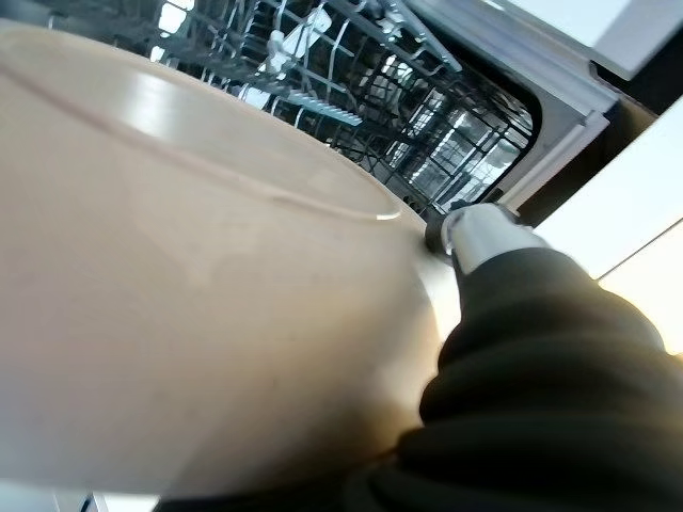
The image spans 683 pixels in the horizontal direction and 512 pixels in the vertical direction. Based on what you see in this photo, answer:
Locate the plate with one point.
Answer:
[183,277]

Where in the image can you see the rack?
(352,75)

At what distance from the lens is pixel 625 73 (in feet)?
0.641
